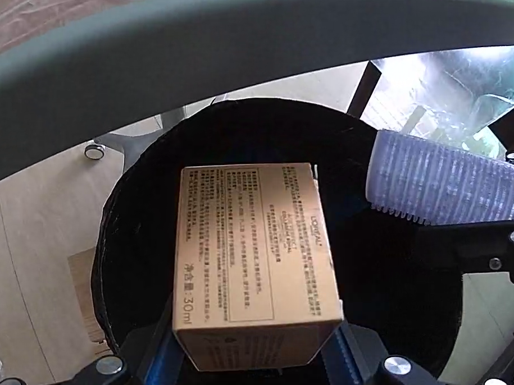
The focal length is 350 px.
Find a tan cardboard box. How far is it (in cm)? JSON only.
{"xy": [255, 294], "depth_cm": 8.5}
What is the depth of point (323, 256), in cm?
9.2
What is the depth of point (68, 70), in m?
0.071
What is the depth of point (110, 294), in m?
0.180
